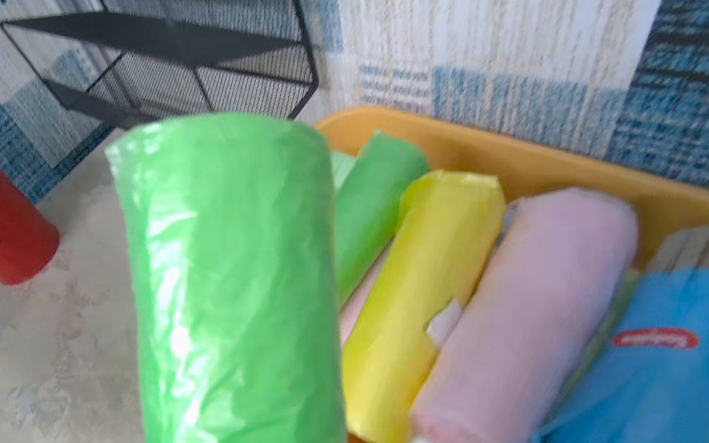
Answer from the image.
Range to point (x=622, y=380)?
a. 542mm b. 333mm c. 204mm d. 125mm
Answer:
c
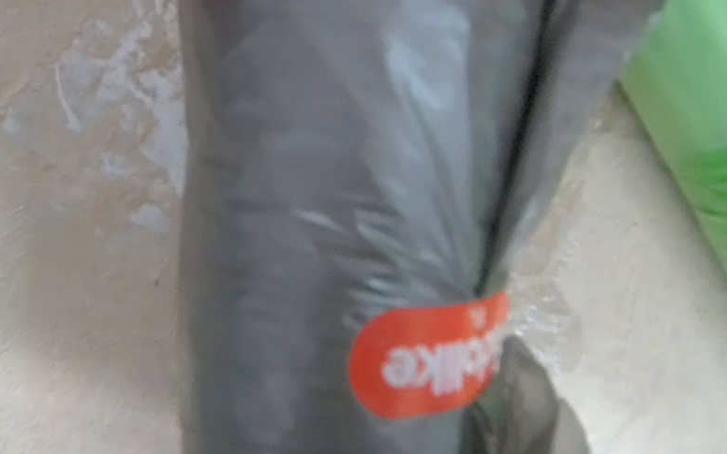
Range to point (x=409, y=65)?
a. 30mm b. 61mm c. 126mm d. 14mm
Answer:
b
